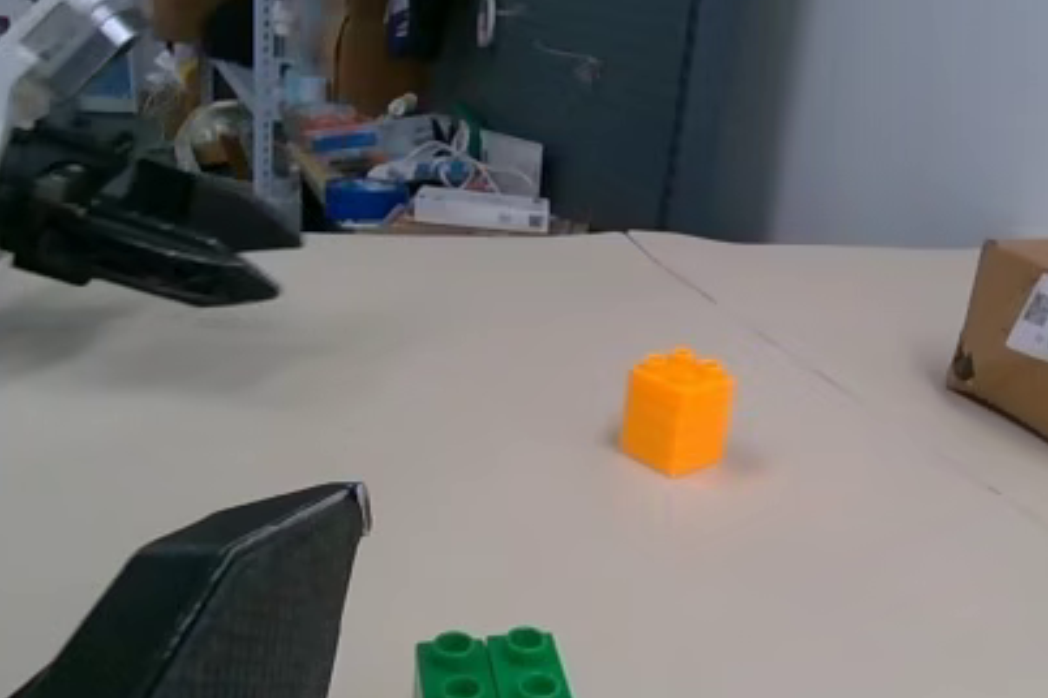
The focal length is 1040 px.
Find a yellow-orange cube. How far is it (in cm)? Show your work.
Pixel: (679, 412)
Edges: (668, 475), (687, 349)
Apparent size = sqrt((687 - 668)^2 + (475 - 349)^2) = 127 px
Actual size: about 5.3 cm
Distance = focal length * actual size / apparent size = 1040 * 5.3 / 127 = 43.4 cm
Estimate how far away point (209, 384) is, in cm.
42.2
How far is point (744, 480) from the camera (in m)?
0.415
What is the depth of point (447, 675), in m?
0.221
